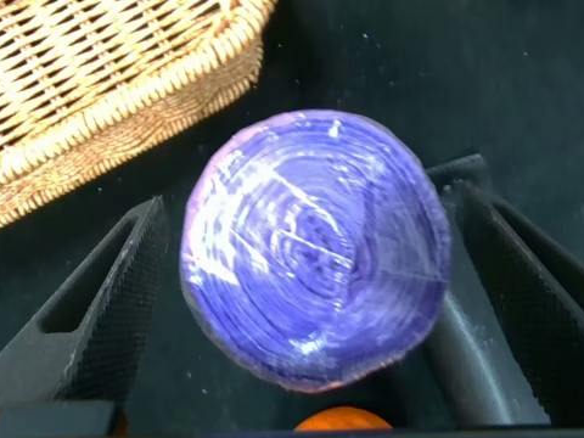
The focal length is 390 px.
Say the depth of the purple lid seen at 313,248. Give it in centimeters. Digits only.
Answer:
8.5
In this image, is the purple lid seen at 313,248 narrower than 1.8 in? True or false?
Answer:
false
